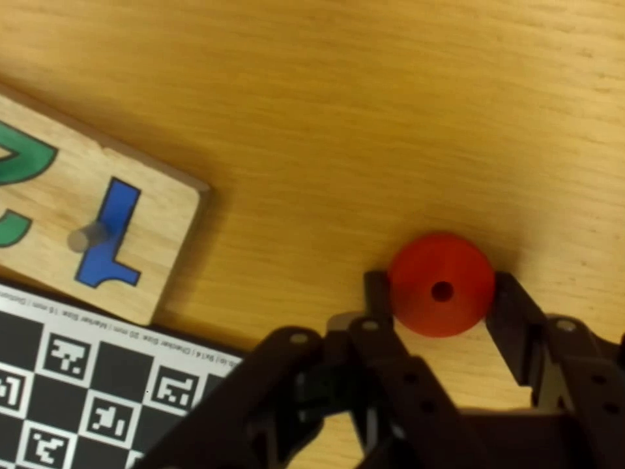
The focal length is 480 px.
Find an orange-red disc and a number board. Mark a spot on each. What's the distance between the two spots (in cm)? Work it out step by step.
Orange-red disc: at (441, 274), depth ≈ 15.8 cm
Number board: at (77, 169), depth ≈ 15.0 cm
Offset in the image plane ≈ 12.0 cm
Depth offset = 15.8 - 15.0 = 0.8 cm
Total distance = √(offset in the image plane² + depth offset²) = √(12.0² + 0.8²) = 12.0 cm
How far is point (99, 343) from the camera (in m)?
0.17
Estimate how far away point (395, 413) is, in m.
0.09
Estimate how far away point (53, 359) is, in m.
0.17
